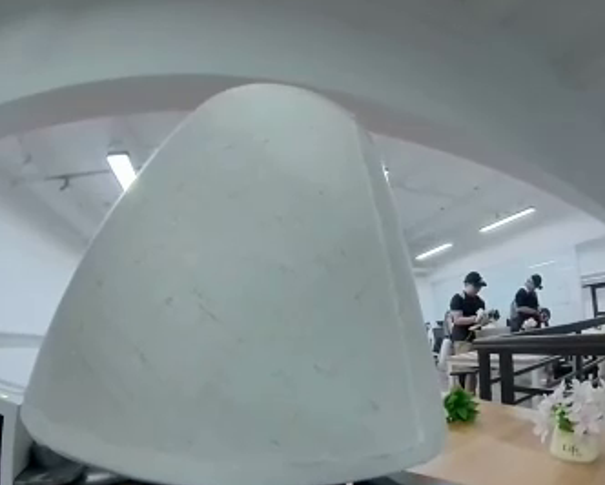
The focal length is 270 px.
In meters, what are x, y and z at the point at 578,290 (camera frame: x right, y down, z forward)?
(5.258, 0.544, 3.743)

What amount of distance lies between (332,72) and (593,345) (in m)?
1.620

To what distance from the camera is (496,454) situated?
461mm

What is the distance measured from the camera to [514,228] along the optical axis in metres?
5.123

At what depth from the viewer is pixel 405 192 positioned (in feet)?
16.101

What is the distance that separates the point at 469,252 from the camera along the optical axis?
5715 millimetres

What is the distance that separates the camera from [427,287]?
6000mm

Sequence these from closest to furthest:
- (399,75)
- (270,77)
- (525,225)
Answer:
1. (270,77)
2. (399,75)
3. (525,225)

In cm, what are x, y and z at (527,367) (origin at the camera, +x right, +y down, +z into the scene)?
(139.3, 69.4, 123.6)

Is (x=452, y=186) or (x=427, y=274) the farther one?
(x=427, y=274)

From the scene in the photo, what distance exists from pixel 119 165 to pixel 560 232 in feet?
23.320

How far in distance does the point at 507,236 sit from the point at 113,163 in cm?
679.7

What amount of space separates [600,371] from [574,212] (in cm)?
359.9

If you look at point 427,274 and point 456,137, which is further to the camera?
point 427,274

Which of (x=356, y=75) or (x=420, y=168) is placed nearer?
(x=356, y=75)

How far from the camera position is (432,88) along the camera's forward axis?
58.68 inches

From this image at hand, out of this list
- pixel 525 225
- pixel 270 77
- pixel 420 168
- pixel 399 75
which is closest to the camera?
pixel 270 77

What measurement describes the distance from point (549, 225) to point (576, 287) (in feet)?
4.712

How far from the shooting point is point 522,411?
0.696 m

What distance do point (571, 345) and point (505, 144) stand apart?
142.3cm

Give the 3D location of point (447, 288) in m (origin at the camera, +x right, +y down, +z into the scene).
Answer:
(3.310, 0.940, 5.743)

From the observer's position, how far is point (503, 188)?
469.9 cm

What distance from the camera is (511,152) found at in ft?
5.295
